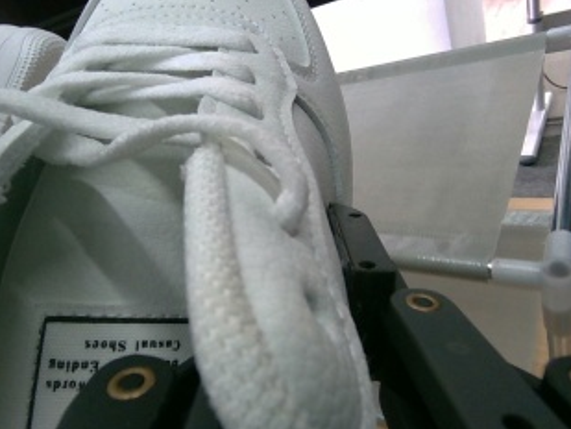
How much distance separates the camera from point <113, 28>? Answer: roughly 113mm
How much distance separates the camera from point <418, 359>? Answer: roughly 62mm
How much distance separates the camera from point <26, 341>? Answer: roughly 89mm
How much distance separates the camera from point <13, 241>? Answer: roughly 96mm
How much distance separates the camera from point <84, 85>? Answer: roughly 95mm
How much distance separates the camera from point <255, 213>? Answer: roughly 73mm
